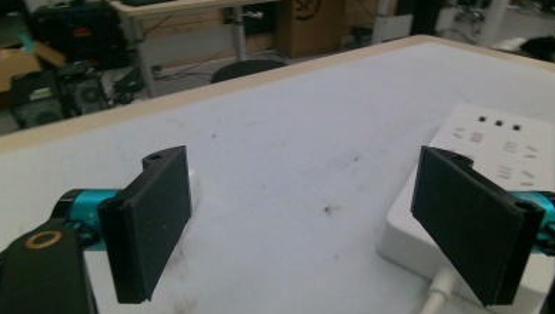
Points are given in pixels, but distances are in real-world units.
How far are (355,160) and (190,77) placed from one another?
85.27 inches

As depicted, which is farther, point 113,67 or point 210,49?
point 113,67

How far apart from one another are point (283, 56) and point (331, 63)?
220.6 centimetres

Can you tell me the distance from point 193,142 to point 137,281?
0.266 meters

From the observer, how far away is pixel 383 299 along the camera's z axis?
18.2 centimetres

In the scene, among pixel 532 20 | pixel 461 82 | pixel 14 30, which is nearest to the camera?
pixel 461 82

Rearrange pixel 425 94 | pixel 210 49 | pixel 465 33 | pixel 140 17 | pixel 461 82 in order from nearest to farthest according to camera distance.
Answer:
pixel 425 94 < pixel 461 82 < pixel 140 17 < pixel 210 49 < pixel 465 33

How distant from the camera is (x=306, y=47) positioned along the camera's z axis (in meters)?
2.643

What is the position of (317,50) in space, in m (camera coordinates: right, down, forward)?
(0.348, -0.926, 2.711)

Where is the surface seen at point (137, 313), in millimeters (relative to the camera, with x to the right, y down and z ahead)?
(-81, 90, 176)

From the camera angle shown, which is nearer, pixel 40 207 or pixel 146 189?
pixel 146 189

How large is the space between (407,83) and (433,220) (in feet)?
1.319

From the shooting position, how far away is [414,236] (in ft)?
0.599

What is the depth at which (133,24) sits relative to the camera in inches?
58.87

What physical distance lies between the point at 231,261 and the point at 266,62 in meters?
1.090

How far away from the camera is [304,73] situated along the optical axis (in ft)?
1.589

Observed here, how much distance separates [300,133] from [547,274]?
0.749 ft

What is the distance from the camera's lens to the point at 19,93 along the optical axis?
4.090 feet

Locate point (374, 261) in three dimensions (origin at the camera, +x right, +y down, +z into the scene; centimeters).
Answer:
(6.4, 6.9, 20.3)

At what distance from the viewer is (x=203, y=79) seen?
7.287 feet

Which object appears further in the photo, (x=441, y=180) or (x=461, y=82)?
(x=461, y=82)

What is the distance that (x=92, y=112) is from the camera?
4.799ft

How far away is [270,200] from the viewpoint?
25.2 cm
